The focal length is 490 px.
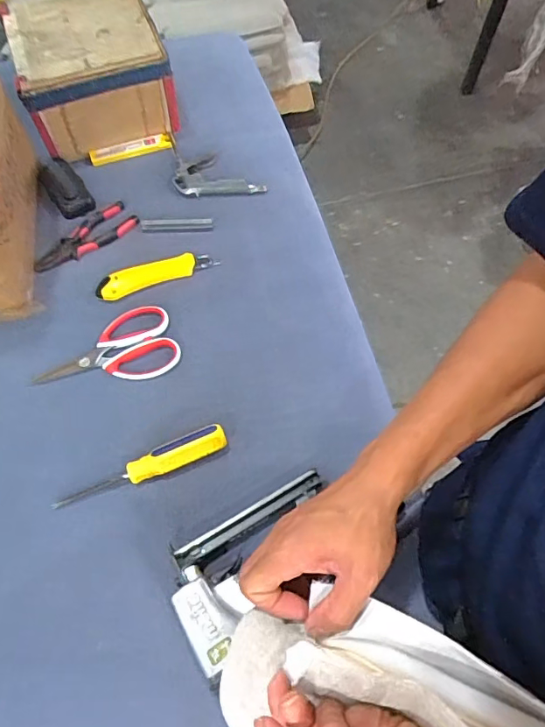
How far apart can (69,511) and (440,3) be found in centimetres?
244.1

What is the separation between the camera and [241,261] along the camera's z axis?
2.300 feet

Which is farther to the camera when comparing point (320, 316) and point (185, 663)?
point (320, 316)

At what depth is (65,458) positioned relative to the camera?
561mm

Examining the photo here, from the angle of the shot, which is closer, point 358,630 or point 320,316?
point 358,630

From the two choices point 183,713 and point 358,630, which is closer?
point 358,630

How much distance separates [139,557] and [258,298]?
0.36 m

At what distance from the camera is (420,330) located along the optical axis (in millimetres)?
1487

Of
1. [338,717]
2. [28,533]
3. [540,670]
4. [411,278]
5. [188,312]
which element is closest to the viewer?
[338,717]

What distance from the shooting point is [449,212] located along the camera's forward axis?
1686 millimetres

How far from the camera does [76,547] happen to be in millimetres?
515

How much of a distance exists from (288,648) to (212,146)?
0.70 m

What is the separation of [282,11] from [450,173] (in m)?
0.80

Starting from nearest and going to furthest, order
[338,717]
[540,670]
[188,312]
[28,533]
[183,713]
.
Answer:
[338,717], [540,670], [183,713], [28,533], [188,312]

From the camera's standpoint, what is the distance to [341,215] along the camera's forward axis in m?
1.69

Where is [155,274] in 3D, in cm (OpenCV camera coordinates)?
(-16.1, -12.2, 66.9)

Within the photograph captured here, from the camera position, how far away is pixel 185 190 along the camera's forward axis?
73.9 cm

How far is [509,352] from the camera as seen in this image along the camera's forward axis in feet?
1.19

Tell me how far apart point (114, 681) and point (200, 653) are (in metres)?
0.10

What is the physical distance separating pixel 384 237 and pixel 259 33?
753mm

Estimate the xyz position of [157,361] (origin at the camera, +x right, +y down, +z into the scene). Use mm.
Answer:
(-144, -3, 615)

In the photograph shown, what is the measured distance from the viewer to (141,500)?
21.17 inches

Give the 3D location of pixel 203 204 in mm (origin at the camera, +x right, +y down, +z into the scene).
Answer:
(-103, -236, 729)
